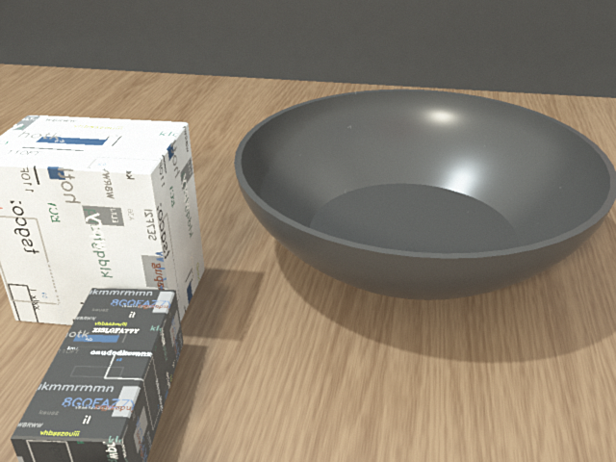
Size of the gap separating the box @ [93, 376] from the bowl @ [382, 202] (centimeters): 6 cm
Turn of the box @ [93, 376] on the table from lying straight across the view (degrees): 87 degrees
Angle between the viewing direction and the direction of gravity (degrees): 58 degrees
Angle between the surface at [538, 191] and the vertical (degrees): 43 degrees
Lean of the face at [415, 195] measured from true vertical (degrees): 90 degrees
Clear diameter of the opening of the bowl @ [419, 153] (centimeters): 21 cm
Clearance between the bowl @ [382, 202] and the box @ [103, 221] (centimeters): 2 cm
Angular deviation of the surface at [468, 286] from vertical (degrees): 33 degrees
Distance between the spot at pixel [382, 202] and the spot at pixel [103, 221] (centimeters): 20 cm
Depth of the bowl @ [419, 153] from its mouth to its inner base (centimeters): 5 cm
